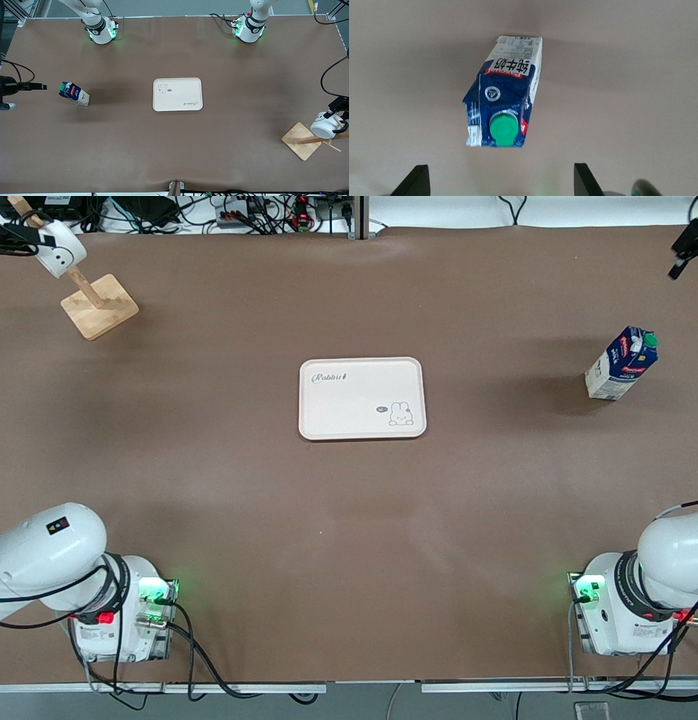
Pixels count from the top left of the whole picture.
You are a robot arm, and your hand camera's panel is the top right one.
1. From the fingertips, how far forward (along the gripper axis) is the printed paper milk at (502, 91)?
A) 1.6 cm B) 5.9 cm C) 3.1 cm D) 11.1 cm
D) 11.1 cm
2. camera view, up or down, to get the fingers pointed at the printed paper milk at (502, 91)
A) down B) up
B) up
